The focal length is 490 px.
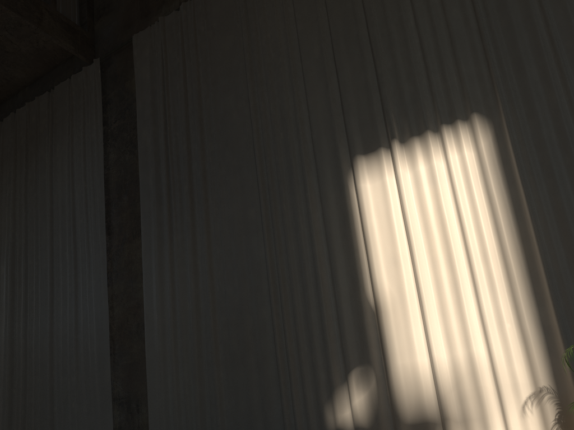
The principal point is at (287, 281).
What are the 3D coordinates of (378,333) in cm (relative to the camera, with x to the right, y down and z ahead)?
(119, 67, 640)

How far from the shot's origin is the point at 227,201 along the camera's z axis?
7.96 m

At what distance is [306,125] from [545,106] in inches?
127

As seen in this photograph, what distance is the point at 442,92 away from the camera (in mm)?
6417

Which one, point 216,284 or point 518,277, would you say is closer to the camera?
point 518,277

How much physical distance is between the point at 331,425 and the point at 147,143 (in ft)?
20.0

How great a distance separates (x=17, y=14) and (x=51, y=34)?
700 mm

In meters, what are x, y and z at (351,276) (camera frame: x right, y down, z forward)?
(0.87, -0.07, 6.65)

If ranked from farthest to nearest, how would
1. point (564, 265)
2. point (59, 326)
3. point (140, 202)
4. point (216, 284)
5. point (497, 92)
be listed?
point (59, 326) → point (140, 202) → point (216, 284) → point (497, 92) → point (564, 265)

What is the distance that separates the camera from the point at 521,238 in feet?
18.6

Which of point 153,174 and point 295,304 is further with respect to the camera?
point 153,174

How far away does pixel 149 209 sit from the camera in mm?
8854

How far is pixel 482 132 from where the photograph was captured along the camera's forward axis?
605cm

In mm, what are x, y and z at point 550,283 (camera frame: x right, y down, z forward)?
(2862, 16, 5357)

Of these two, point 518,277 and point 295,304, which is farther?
point 295,304

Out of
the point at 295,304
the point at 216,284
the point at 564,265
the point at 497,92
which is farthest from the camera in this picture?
the point at 216,284

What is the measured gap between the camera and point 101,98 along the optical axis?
1008 centimetres

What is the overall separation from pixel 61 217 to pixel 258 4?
18.5ft

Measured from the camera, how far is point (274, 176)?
24.9 feet

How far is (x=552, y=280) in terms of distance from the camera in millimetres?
5426

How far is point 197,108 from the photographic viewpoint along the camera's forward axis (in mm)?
8564

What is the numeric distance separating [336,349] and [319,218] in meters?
1.90

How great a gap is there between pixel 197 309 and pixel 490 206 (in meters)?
4.58
